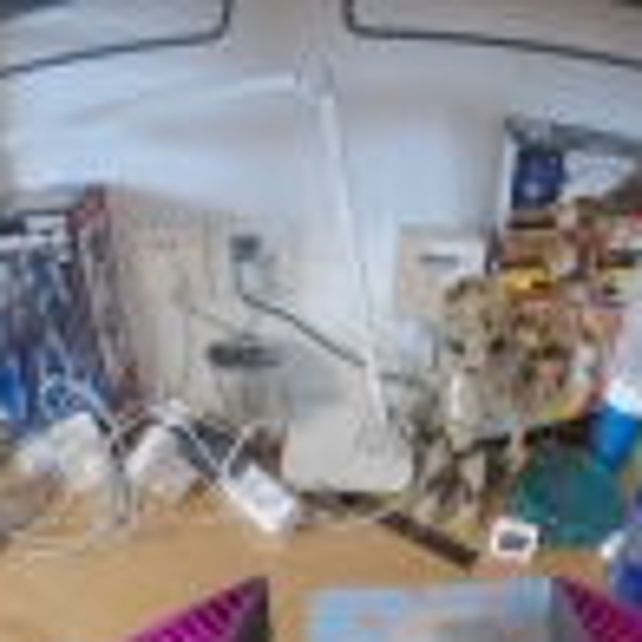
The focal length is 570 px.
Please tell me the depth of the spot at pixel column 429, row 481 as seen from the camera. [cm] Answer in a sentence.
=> The spot at pixel column 429, row 481 is at a depth of 54.8 cm.
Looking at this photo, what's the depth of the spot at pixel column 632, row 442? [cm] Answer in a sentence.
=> Along the camera's viewing axis, the spot at pixel column 632, row 442 is 54.8 cm out.
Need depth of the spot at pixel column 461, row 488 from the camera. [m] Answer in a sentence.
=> From the viewpoint of this photo, the spot at pixel column 461, row 488 is 0.541 m away.
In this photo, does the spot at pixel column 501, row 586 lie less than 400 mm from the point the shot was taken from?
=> No
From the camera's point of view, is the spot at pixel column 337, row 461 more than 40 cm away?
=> Yes
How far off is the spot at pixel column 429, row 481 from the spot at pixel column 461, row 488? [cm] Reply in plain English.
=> Straight-line distance, the spot at pixel column 461, row 488 to the spot at pixel column 429, row 481: 3.4 cm.
